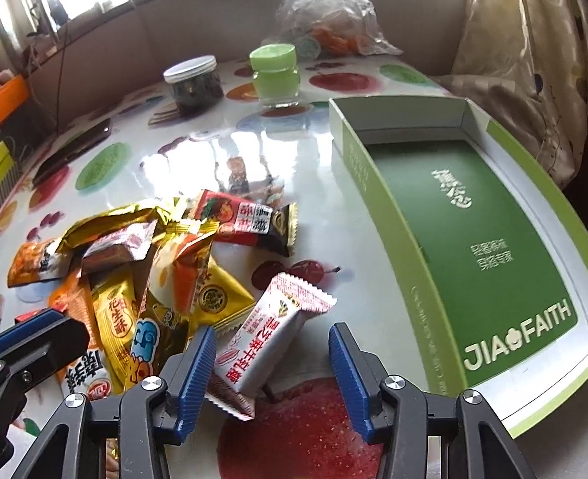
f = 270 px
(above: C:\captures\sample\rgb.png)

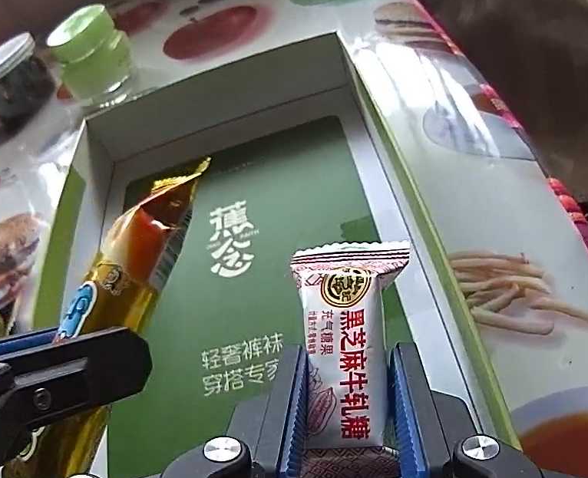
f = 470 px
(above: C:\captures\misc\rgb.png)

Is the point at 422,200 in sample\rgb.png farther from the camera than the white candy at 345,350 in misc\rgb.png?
Yes.
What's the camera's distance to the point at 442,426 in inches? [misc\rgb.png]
3.3 in.
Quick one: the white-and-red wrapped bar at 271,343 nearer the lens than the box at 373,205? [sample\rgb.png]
Yes.
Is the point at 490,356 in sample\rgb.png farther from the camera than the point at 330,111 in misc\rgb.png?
No.
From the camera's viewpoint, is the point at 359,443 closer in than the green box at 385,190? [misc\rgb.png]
Yes.
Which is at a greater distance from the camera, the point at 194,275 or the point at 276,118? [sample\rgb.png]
The point at 276,118.
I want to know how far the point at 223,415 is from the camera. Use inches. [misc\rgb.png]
6.0 in.
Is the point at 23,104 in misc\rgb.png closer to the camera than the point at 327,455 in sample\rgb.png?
No.
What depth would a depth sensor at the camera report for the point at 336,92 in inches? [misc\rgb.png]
9.6 in.
